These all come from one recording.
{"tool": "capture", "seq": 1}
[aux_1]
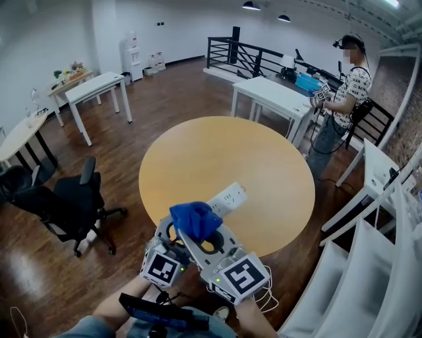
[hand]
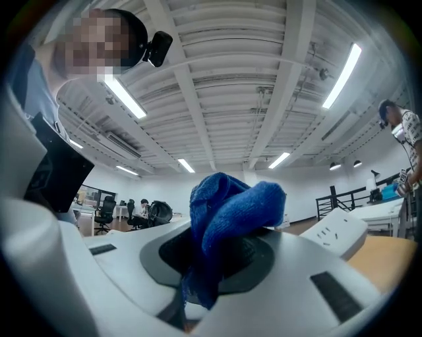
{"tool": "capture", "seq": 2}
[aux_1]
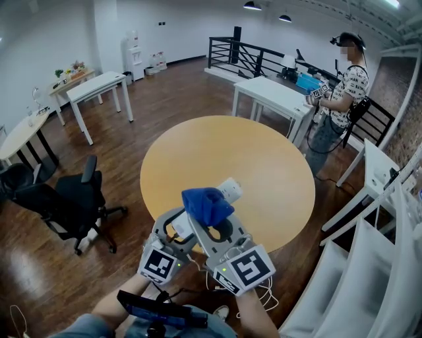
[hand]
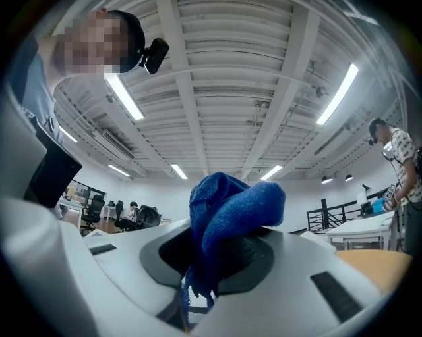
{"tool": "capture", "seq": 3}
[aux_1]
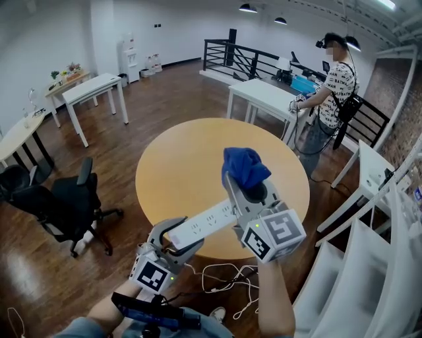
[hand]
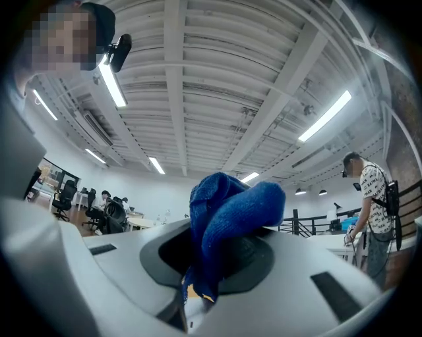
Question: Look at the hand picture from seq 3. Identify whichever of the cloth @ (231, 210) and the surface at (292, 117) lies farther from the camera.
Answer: Farther: the surface at (292, 117)

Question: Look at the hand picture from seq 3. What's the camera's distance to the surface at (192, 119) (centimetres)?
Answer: Roughly 196 cm from the viewpoint.

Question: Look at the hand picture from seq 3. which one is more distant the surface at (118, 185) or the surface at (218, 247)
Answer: The surface at (118, 185) is the more distant one.

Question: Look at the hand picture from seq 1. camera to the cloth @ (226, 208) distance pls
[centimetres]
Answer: Maybe 7 cm.

